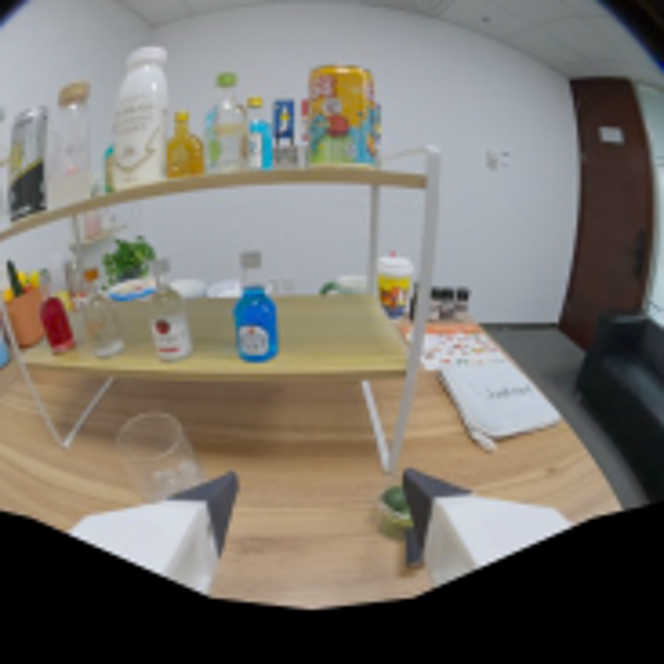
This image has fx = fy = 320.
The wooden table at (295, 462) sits 15 inches from the camera.
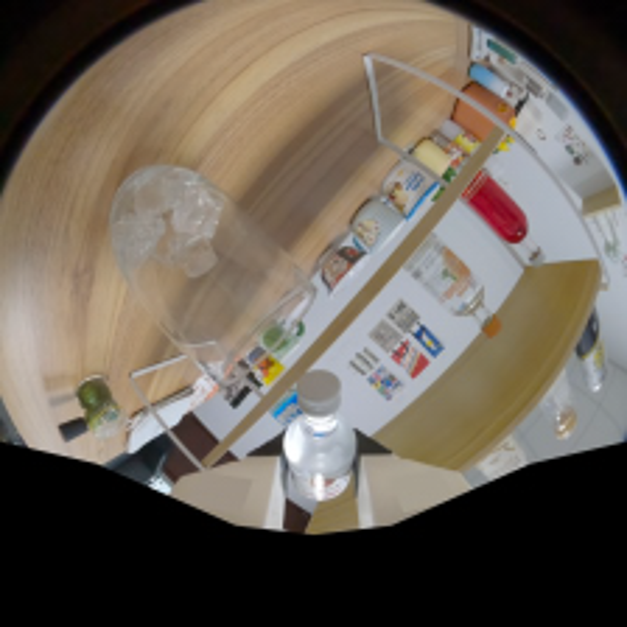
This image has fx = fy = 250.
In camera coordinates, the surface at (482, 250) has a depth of 65 inches.
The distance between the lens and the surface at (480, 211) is 6 inches.
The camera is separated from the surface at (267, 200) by 10 inches.
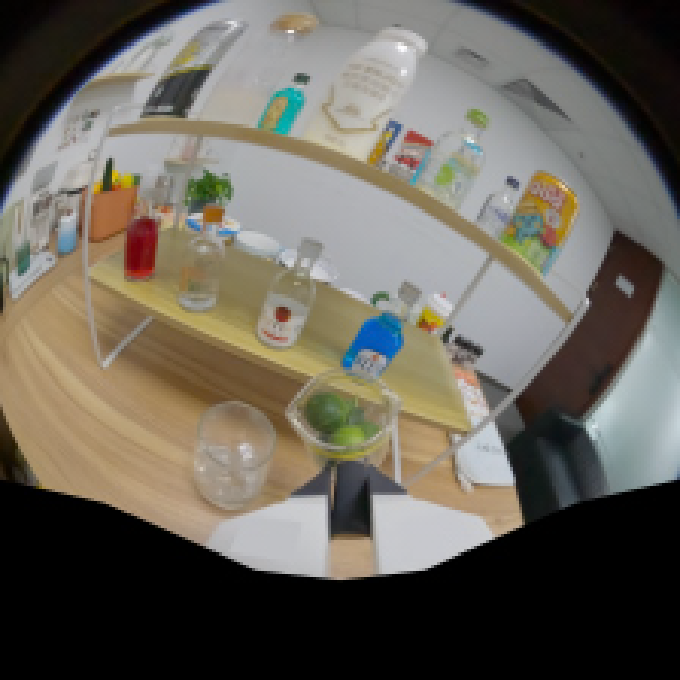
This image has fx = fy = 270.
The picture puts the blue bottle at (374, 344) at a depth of 9 inches.
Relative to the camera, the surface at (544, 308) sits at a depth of 80 inches.
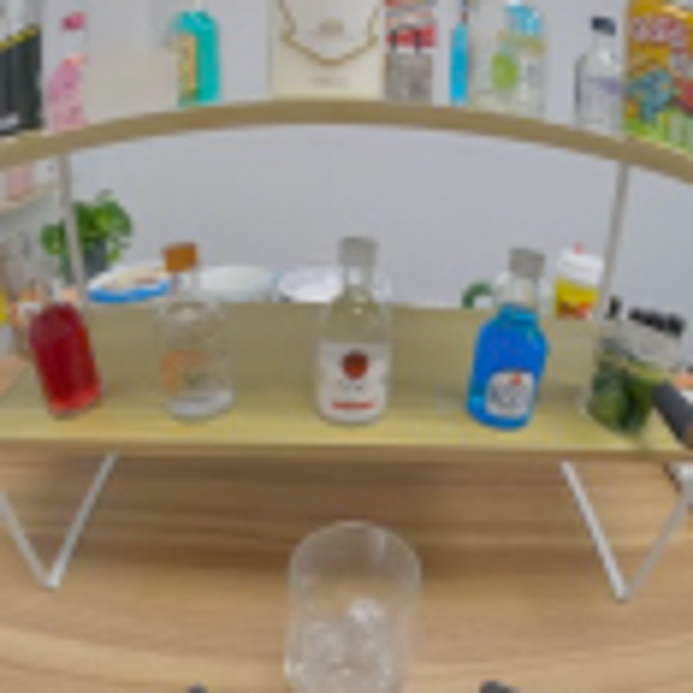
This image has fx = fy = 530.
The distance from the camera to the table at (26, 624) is 12 inches.
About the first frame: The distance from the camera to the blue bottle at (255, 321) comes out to 11 inches.
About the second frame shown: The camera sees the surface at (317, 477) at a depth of 4 inches.
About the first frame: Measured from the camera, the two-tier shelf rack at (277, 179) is 8 inches away.
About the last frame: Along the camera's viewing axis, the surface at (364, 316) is 10 inches out.
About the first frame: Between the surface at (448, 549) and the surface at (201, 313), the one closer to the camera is the surface at (448, 549).
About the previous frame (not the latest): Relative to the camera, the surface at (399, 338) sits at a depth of 9 inches.
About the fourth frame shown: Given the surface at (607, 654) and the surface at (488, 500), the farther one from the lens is the surface at (488, 500).
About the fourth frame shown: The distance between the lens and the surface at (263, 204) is 79 inches.
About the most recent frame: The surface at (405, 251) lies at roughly 83 inches from the camera.
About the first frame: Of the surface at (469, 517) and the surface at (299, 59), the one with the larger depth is the surface at (299, 59).
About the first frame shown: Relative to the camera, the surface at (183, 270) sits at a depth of 80 inches.
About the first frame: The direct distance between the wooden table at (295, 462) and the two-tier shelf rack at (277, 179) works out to 13 inches.
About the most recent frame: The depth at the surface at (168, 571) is 14 inches.
